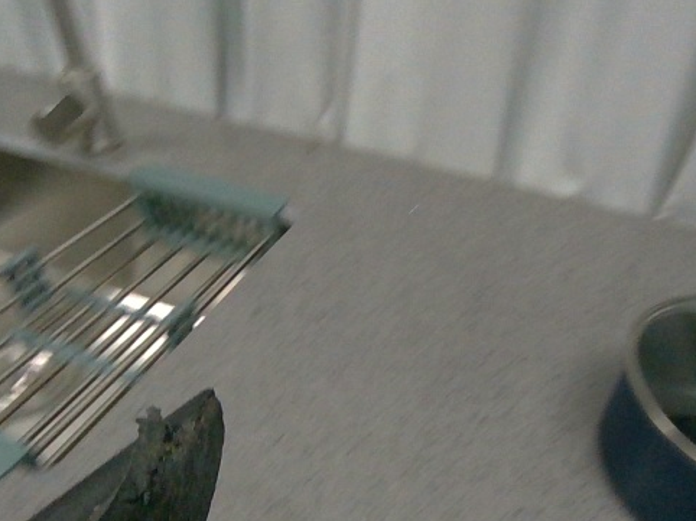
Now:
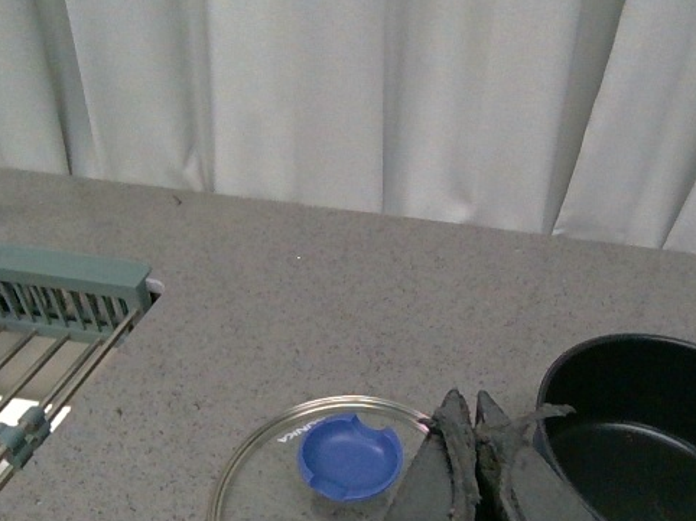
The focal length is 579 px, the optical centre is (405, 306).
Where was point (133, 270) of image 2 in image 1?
[272, 201]
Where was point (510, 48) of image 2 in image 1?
[642, 30]
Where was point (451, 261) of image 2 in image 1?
[555, 229]
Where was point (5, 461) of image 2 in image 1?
[160, 340]
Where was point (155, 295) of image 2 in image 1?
[285, 227]
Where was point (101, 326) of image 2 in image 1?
[238, 247]
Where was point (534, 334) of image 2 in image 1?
[627, 302]
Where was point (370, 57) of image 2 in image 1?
[506, 29]
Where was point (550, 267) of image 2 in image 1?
[651, 246]
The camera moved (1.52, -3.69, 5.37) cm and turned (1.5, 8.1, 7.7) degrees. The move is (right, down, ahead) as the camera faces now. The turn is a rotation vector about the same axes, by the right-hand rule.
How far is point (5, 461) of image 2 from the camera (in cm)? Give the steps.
Match in image 1: (160, 340)
Lens distortion: small
With the camera's turn undone = (160, 340) rotated by (-1.5, -8.1, -7.7) degrees = (65, 399)
Shift in y = 399 - 461 = -62 px
Pixels from centre = 399 - 306 = 93 px
Depth = (focal length · move down - pixels from centre · move ahead) / shift = (579 · (-3.69) - 93 · 5.37) / (-62) = (-2136.51 - 499.41) / (-62) = -2635.92 / (-62) = 42.5 cm
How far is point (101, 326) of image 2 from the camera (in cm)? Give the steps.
Match in image 1: (238, 247)
Lens distortion: small
With the camera's turn undone = (238, 247) rotated by (-1.5, -8.1, -7.7) degrees = (140, 289)
Shift in x = 140 - 101 = 39 px
Pixels from centre = 140 - 405 = -265 px
Depth = (focal length · move right - pixels from centre · move ahead) / shift = (579 · 1.52 - (-265) · 5.37) / 39 = (880.08 - (-1423.05)) / 39 = 2303.13 / 39 = 59.1 cm
